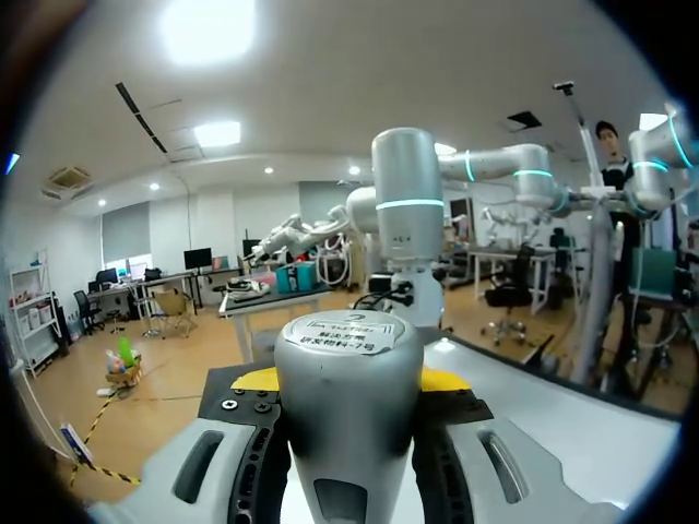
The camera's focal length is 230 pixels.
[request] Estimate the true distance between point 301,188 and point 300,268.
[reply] 3.88 m
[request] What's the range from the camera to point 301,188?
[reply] 4.77 m
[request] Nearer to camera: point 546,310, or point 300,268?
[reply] point 300,268
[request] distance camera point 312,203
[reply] 4.90 m
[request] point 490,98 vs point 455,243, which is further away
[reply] point 455,243
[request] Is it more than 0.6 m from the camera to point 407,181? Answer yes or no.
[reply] no
